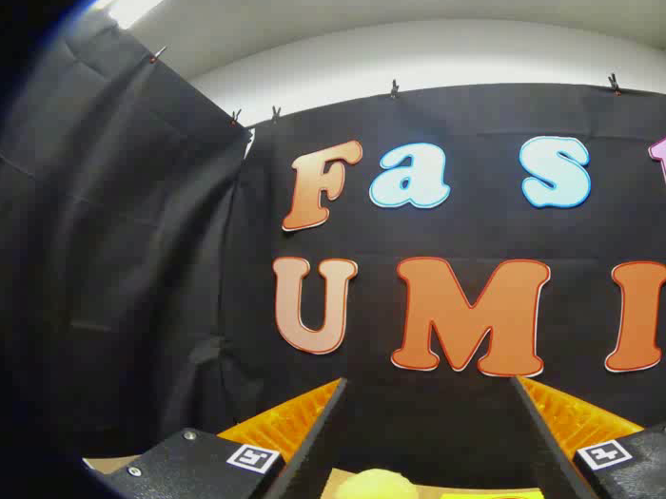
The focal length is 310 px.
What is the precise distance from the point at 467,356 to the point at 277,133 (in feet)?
4.113

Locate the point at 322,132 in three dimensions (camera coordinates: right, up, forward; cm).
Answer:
(-6.9, 51.8, 115.4)

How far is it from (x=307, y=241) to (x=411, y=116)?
0.589 metres

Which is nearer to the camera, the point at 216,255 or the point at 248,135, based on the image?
the point at 216,255

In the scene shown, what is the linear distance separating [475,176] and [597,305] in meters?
0.501

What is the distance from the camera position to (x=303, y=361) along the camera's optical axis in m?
0.898

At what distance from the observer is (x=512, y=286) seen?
617 millimetres

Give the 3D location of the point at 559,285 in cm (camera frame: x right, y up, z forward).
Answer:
(49.6, -9.5, 55.6)

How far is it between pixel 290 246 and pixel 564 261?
2.677ft

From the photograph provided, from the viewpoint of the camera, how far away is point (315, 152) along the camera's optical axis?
3.720ft

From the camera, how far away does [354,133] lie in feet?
3.469

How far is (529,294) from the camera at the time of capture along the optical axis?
0.589 meters

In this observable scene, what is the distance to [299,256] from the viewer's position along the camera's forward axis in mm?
1006

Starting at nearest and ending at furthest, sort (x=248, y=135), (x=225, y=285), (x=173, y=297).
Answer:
(x=173, y=297), (x=225, y=285), (x=248, y=135)

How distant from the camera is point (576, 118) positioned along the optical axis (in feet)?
2.075

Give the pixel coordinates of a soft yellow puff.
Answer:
(378,495)

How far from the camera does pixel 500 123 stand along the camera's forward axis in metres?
0.763

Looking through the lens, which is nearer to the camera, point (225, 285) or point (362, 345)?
point (362, 345)
